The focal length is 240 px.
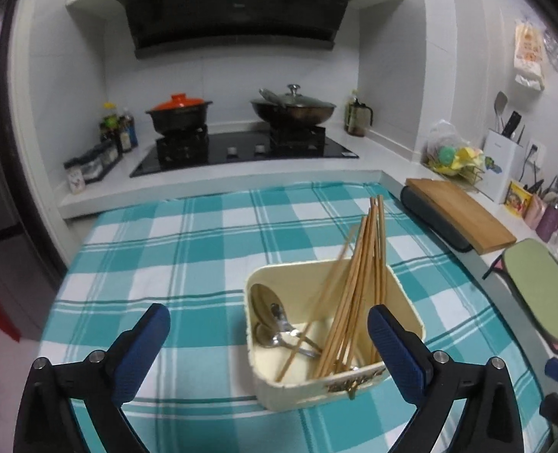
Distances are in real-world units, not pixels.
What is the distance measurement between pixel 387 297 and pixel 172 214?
501 millimetres

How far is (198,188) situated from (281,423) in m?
0.56

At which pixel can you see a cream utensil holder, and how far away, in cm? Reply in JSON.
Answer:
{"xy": [307, 387], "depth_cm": 14.7}

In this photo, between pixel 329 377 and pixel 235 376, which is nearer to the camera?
pixel 329 377

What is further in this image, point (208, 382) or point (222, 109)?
point (222, 109)

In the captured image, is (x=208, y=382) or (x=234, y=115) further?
(x=234, y=115)

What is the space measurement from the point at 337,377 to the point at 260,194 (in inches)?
20.52

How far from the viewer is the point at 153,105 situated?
887mm

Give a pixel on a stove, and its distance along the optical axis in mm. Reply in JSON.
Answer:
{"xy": [239, 150], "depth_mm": 771}

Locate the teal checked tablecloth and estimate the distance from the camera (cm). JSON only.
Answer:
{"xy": [193, 253], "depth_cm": 43.1}

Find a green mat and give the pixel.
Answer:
(537, 284)

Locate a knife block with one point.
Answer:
(498, 161)

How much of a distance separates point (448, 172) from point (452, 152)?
78mm

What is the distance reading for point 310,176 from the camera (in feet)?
2.15

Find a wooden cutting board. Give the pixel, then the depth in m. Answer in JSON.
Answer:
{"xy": [460, 211], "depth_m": 0.458}

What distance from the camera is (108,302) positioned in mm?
316

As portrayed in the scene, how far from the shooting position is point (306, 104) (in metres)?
0.71

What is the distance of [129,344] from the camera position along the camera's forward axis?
0.07 m

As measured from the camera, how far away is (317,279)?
26.2 centimetres

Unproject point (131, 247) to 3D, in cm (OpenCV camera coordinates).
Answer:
(-31.7, 4.2, 43.5)

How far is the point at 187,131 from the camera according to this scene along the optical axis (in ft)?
2.46

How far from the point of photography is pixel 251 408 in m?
0.21

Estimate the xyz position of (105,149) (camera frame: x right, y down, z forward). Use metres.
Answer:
(-0.630, -0.296, 0.663)
